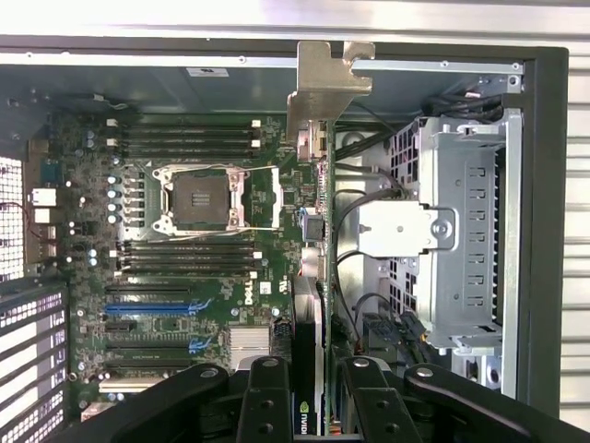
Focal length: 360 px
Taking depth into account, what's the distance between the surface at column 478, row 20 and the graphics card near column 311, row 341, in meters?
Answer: 0.43
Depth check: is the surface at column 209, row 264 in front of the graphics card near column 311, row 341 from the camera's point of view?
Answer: Nope.
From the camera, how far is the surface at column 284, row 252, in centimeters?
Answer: 39
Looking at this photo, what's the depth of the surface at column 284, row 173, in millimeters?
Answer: 389
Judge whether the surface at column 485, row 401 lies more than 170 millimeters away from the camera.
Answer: Nope.
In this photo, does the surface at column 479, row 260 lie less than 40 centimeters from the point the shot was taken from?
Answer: Yep.
